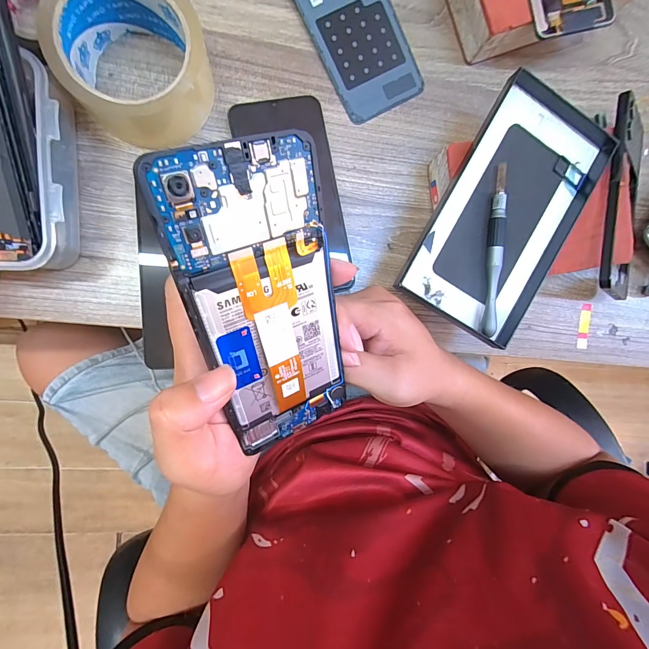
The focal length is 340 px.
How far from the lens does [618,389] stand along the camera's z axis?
1.22 metres

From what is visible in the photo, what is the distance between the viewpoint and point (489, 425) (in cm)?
31.5

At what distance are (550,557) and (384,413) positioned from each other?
8.69 inches

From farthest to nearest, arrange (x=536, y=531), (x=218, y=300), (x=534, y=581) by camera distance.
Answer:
(x=536, y=531) → (x=534, y=581) → (x=218, y=300)

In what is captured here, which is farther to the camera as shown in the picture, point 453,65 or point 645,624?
point 453,65

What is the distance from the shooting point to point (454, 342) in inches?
12.75

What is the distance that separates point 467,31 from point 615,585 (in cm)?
40.9

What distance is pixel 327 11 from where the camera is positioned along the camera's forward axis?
281mm

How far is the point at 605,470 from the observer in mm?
306

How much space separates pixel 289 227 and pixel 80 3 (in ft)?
0.75

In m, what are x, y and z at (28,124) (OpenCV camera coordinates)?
(-0.181, -0.122, 0.210)

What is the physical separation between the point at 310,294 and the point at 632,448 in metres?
1.67

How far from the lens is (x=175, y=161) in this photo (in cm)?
12.7

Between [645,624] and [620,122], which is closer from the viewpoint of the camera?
[645,624]

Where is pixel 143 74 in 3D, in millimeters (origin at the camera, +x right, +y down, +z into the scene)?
(-141, -196, 268)

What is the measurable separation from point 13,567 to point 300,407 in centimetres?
133.4

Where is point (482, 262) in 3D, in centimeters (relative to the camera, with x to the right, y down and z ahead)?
(12.5, -4.9, 27.2)

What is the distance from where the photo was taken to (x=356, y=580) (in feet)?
0.75

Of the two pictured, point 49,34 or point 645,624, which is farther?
point 49,34

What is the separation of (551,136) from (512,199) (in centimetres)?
6.7

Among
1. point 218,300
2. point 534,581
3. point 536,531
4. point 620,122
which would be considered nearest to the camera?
point 218,300

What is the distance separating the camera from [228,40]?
276mm

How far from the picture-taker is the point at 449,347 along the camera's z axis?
1.066ft
